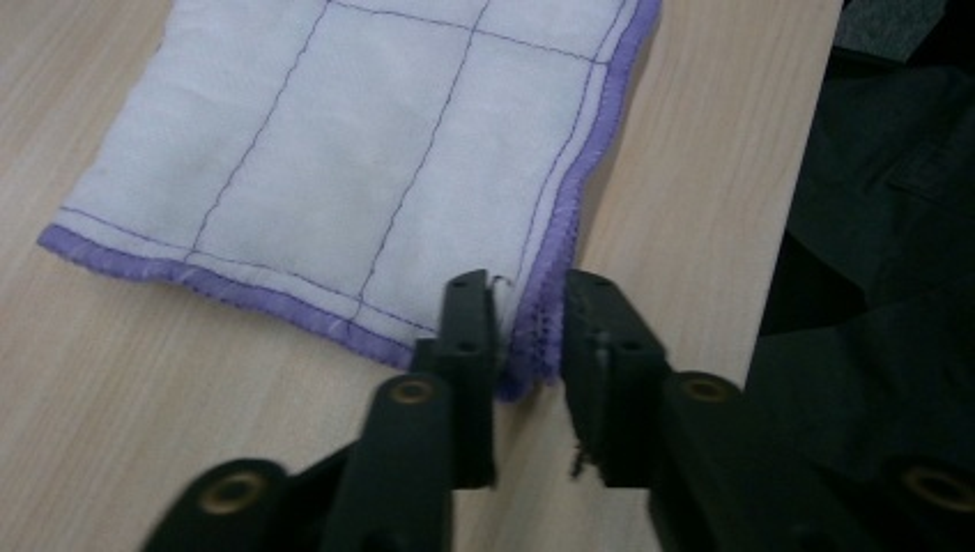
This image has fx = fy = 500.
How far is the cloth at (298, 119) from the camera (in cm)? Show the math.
Physical size ≈ 12.8 cm
Endpoints: (145, 76), (579, 198)
Size in pixels = √((579 − 145)² + (198 − 76)²) = 451 px
Distance from the camera = focal length × physical size / size in pixels = 500 × 12.8 / 451 = 14.2 cm
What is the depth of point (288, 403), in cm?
12.4
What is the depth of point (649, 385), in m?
0.072
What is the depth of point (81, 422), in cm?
12.5
